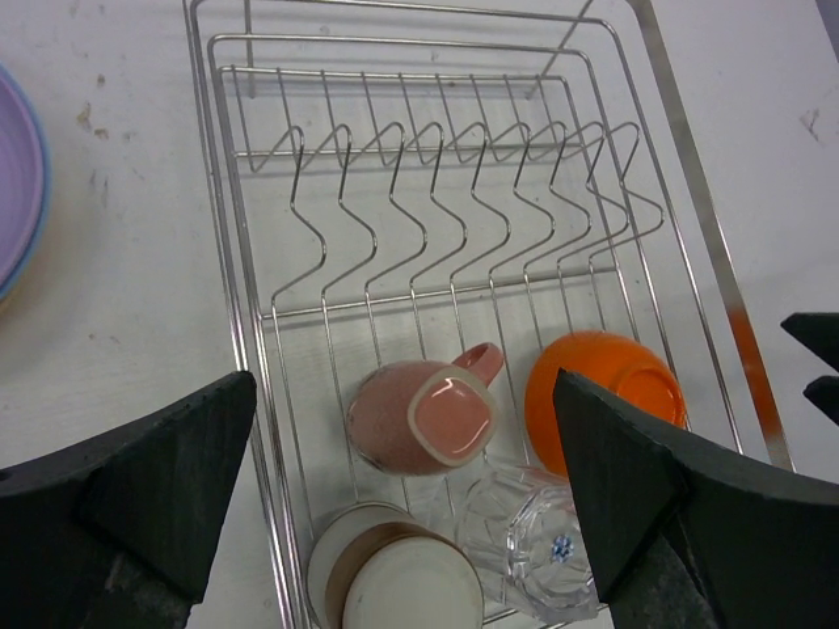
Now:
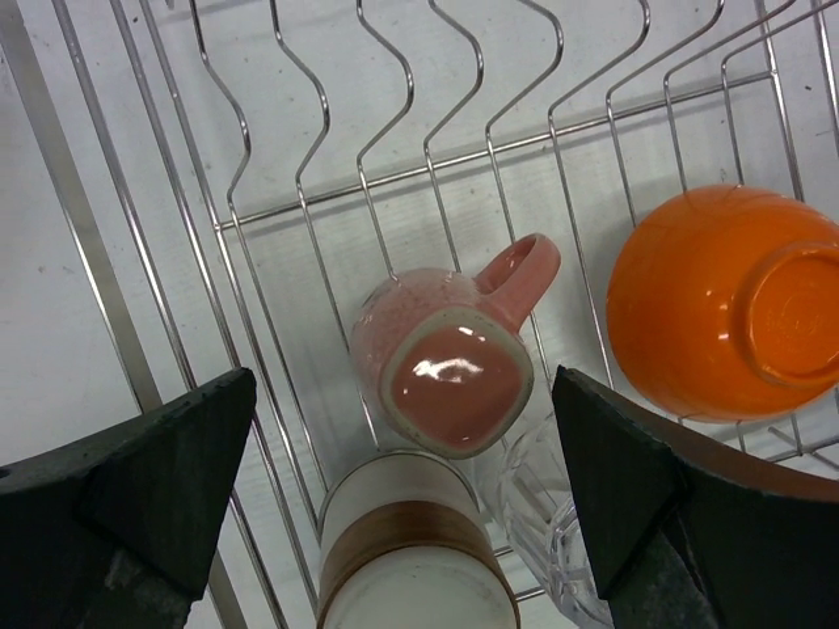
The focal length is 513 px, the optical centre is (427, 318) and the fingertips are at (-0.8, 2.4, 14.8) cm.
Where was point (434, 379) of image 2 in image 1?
[442, 409]
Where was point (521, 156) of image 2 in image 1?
[467, 299]
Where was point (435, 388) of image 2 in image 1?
[443, 415]
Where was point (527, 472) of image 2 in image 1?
[478, 507]
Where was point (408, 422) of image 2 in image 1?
[426, 437]
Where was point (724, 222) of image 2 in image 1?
[597, 348]
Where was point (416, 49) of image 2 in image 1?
[427, 222]
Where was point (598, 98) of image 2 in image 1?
[518, 269]
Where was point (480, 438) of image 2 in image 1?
[466, 453]
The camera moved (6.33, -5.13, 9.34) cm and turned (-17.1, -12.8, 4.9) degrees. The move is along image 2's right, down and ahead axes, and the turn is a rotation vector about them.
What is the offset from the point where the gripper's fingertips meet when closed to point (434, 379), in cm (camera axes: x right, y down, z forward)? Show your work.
Match in image 1: (442, 409)
Lens distortion: small
With the camera's turn undone = (442, 409) rotated by (17.1, 12.8, -4.9) degrees = (561, 248)
Disparity in y = 248 − 379 = -131 px
Pixels from centre = 248 − 318 = -70 px
Depth = (focal length × move down − pixels from centre × move ahead) ÷ disparity = (513 × (-5.13) − (-70) × 9.34) ÷ (-131) = (-2631.69 − (-653.8)) ÷ (-131) = -1977.89 ÷ (-131) = 15.1 cm
Right of the camera = (x − centre x) × depth ÷ focal length = (434 − 427) × 15.1 ÷ 513 = 0.2 cm
Down from the camera = (y − centre y) × depth ÷ focal length = (379 − 318) × 15.1 ÷ 513 = 1.8 cm
From the fingertips = (right, down, depth) − fingertips = (0.2, 1.8, 15.1) − (-0.8, 2.4, 14.8) = (1.0, -0.6, 0.3) cm
Between the fingers? maybe
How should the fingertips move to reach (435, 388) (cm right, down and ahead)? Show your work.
Match in image 1: (443, 415)
Lens distortion: small
With the camera's turn undone = (443, 415) rotated by (17.1, 12.8, -4.9) degrees = (562, 254)
Disparity in y = 254 − 388 = -134 px
Pixels from centre = 254 − 318 = -64 px
Depth = (focal length × move down − pixels from centre × move ahead) ÷ disparity = (513 × (-5.13) − (-64) × 9.34) ÷ (-134) = (-2631.69 − (-597.76)) ÷ (-134) = -2033.93 ÷ (-134) = 15.2 cm
Right of the camera = (x − centre x) × depth ÷ focal length = (435 − 427) × 15.2 ÷ 513 = 0.2 cm
Down from the camera = (y − centre y) × depth ÷ focal length = (388 − 318) × 15.2 ÷ 513 = 2.1 cm
From the fingertips = (right, down, depth) − fingertips = (0.2, 2.1, 15.2) − (-0.8, 2.4, 14.8) = (1.0, -0.3, 0.4) cm
Between the fingers? yes
